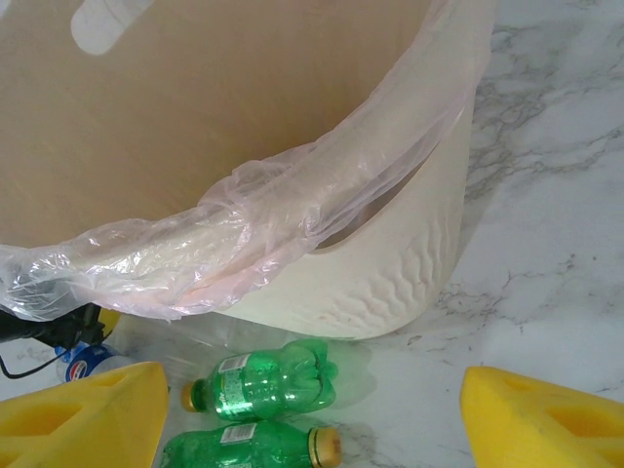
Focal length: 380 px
the bin @ (390, 263) z distance from camera = 19.7 centimetres
closest to lens, the spot at pixel (216, 326) or the spot at pixel (160, 136) = the spot at pixel (160, 136)
distance from camera to the spot at pixel (481, 214) = 37.8 centimetres
depth to the spot at pixel (547, 378) = 30.8 centimetres
the spot at pixel (27, 34)-the spot at pixel (262, 274) closer to camera = the spot at pixel (262, 274)
the spot at pixel (295, 429) z distance from camera = 33.6 centimetres
